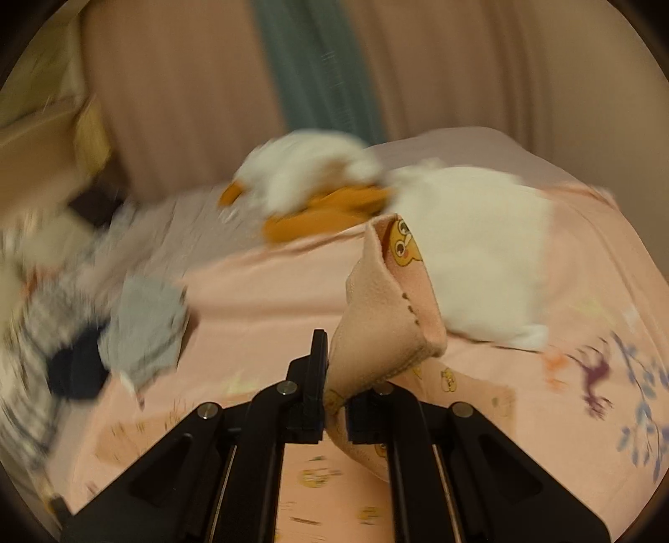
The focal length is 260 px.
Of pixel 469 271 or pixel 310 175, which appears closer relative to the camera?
pixel 469 271

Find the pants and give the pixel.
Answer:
[388,301]

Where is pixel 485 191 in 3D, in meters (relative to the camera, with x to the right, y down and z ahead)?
(0.216, -0.119, 0.312)

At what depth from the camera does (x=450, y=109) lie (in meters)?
0.848

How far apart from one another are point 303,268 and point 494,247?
32.3 centimetres

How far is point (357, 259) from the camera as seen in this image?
44.4 cm

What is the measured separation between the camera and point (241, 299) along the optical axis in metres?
0.478

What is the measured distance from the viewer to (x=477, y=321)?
0.990 ft

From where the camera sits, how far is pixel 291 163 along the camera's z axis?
1.961ft

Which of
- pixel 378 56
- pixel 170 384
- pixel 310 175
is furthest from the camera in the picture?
pixel 378 56

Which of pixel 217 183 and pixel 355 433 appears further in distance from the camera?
pixel 217 183

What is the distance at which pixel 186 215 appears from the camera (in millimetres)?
971

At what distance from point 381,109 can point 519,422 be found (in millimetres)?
1079

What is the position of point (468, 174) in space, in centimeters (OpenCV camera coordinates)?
(21.2, -15.7, 34.6)

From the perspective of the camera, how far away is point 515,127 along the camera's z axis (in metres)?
0.836

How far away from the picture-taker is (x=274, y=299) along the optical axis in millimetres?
460

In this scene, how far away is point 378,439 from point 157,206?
57.44 inches

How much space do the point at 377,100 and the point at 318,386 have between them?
108.1cm
